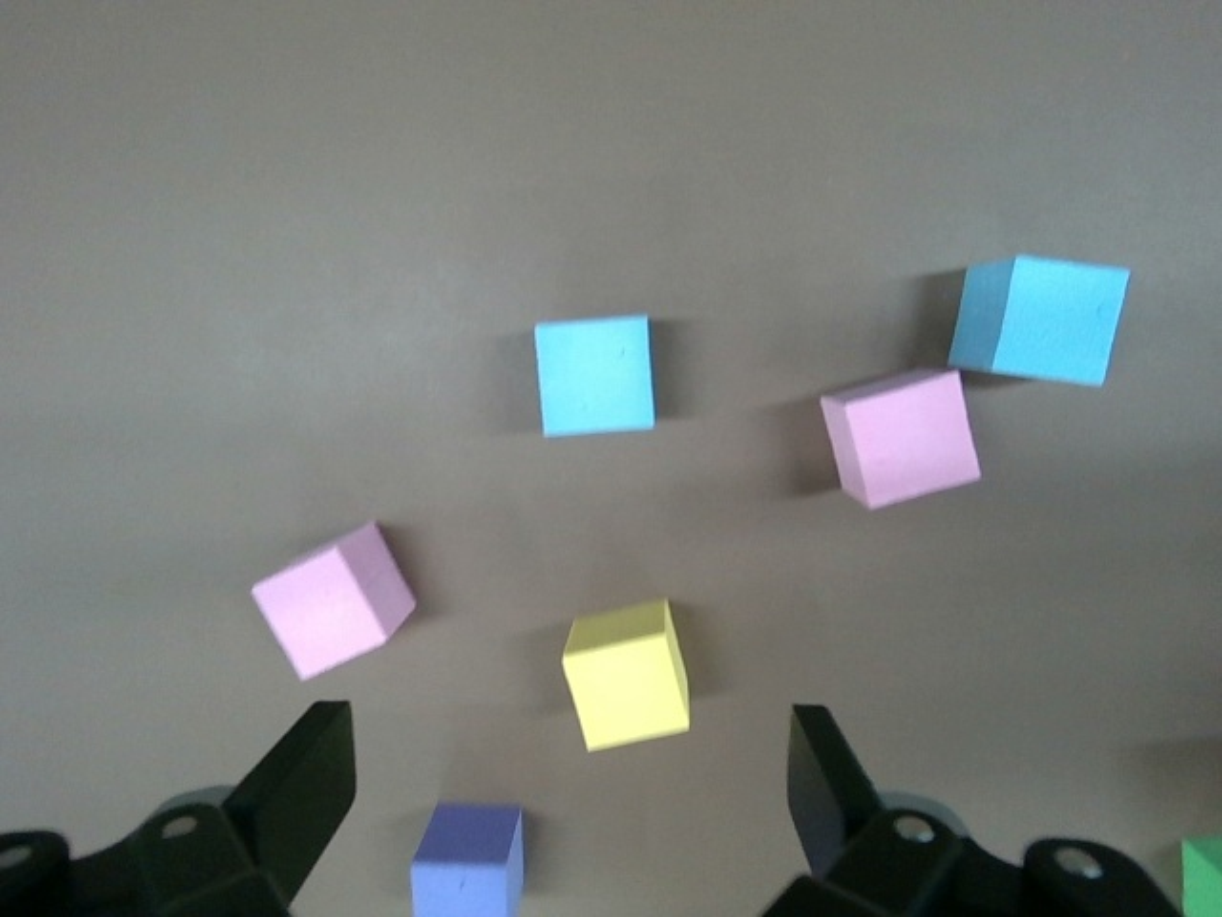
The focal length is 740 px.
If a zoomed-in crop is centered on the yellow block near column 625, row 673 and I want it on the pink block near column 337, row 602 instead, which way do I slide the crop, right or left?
left

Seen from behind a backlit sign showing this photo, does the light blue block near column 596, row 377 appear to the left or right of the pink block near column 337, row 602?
left

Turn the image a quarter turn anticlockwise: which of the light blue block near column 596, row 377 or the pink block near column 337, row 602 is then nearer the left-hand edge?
the light blue block

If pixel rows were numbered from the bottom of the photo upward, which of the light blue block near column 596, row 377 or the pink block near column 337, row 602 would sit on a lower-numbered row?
the pink block

